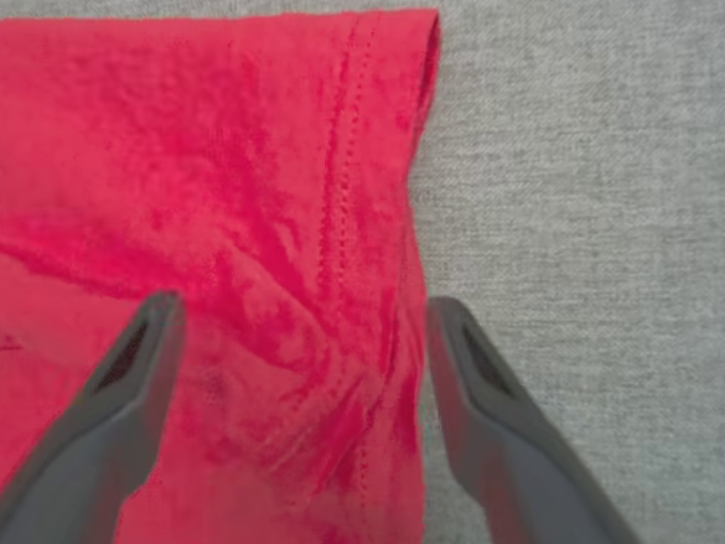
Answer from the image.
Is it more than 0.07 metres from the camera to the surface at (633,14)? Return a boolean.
True

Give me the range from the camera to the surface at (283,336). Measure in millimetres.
About 135 millimetres.

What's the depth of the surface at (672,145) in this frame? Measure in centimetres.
About 13.7 centimetres.

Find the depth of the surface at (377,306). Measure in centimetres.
About 13.3 centimetres.

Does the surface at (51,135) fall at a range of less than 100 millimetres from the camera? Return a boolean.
False

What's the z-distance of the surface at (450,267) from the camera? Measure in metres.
About 0.143 metres.

